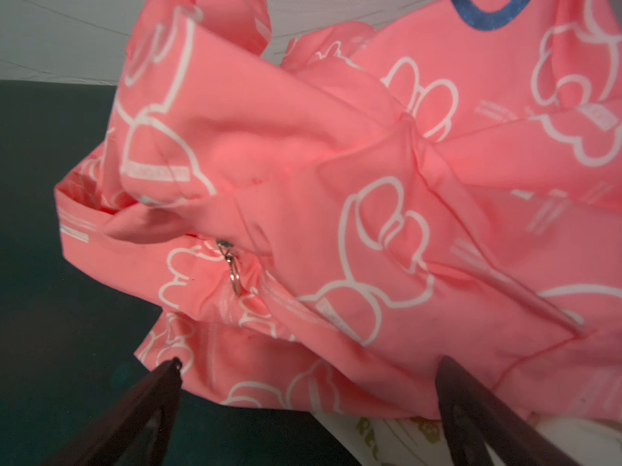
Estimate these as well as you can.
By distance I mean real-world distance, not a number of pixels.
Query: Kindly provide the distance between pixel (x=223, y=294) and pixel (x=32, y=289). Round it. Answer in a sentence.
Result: Pixel (x=223, y=294) and pixel (x=32, y=289) sit about 19 cm from each other.
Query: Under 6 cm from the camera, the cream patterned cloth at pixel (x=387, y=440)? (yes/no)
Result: No
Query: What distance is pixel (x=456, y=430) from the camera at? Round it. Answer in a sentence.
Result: The depth of pixel (x=456, y=430) is 8 cm.
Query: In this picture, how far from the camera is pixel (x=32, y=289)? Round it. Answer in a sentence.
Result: Seen from the camera, pixel (x=32, y=289) lies at a depth of 20 cm.
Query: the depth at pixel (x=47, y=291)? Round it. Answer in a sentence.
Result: From where the picture was taken, pixel (x=47, y=291) is about 20 cm away.
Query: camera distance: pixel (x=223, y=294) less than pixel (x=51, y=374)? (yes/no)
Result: Yes
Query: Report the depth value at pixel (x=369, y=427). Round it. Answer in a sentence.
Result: Measured from the camera, pixel (x=369, y=427) is 14 cm away.
